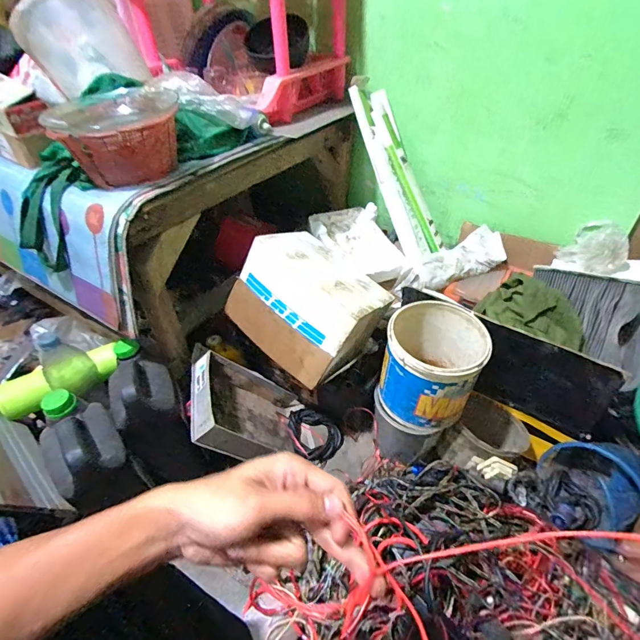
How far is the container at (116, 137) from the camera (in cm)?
63.5
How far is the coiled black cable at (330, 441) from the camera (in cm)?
93.2
